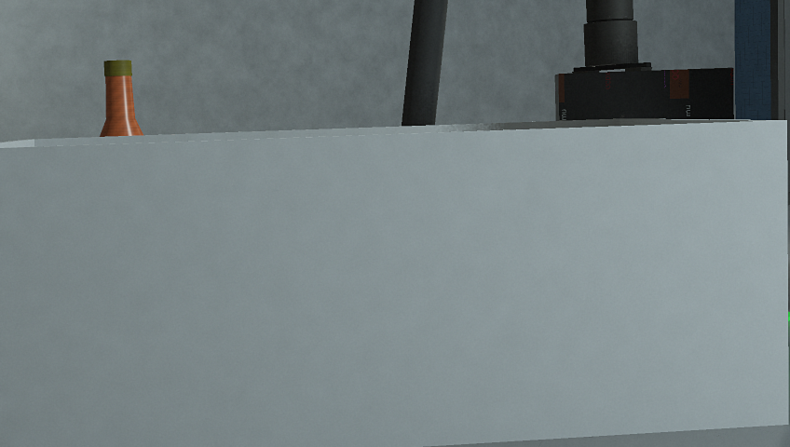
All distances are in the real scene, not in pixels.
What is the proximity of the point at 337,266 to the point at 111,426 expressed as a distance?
189mm

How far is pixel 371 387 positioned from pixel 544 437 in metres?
0.129

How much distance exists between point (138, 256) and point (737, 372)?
16.99 inches

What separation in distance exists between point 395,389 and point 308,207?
0.465 feet

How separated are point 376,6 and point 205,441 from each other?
346.6 centimetres

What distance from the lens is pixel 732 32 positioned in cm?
509.5

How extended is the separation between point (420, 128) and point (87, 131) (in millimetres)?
2646

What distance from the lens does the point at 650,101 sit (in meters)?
1.408

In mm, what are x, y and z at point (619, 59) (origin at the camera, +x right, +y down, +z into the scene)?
(304, -222, 1687)

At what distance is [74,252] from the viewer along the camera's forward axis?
842 millimetres

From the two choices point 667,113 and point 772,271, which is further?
point 667,113

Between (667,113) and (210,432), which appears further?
(667,113)

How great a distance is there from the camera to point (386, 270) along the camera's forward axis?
2.838 ft

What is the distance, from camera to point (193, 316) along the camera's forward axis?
33.62 inches

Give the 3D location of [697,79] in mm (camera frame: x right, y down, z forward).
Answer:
(340, -162, 1403)

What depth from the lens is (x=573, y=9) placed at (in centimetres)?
465.5

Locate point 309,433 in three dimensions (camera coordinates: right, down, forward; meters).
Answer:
(-0.059, 0.146, 0.869)

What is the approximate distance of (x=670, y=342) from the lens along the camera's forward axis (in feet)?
2.923

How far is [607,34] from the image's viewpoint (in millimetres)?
1686

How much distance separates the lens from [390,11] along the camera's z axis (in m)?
4.243
